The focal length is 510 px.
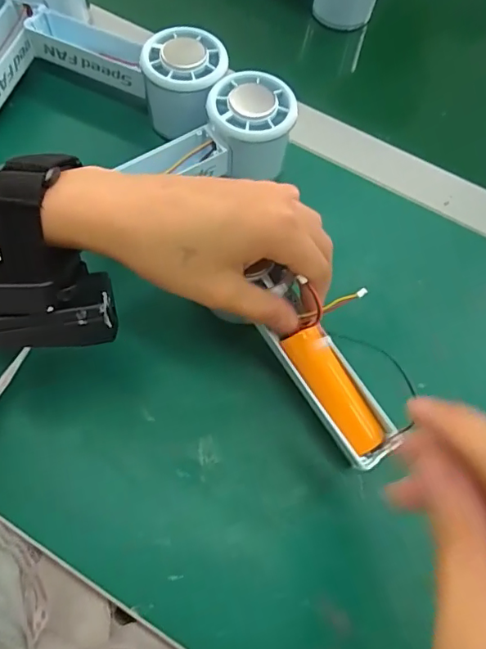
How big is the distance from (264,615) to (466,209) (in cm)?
28.6

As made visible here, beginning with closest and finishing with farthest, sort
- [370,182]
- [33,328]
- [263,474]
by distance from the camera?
1. [33,328]
2. [263,474]
3. [370,182]

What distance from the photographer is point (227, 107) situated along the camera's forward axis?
0.309m

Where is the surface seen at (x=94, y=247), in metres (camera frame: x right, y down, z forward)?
(-0.065, -0.034, 0.220)

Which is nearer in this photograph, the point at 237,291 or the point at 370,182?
the point at 237,291

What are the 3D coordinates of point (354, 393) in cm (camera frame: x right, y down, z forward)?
(5.8, 3.4, 27.1)

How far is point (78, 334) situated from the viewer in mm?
237

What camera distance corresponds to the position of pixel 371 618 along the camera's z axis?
0.873 ft

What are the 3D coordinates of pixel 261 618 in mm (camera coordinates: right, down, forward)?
(9, 139, 265)

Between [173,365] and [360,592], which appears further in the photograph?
[173,365]

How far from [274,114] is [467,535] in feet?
0.815

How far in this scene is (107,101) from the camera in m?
0.373

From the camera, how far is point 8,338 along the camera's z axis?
0.758 ft

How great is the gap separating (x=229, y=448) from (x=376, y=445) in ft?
0.262

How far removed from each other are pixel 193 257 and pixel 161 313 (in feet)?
0.336

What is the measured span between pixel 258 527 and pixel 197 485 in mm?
38

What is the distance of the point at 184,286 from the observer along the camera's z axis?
22.8 cm

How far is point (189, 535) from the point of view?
276 mm

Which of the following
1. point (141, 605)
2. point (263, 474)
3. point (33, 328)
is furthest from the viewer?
point (263, 474)

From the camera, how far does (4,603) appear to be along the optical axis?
16.08 inches

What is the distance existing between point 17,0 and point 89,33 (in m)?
0.061

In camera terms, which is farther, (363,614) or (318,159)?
(318,159)

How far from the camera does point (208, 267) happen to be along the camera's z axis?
0.221 meters
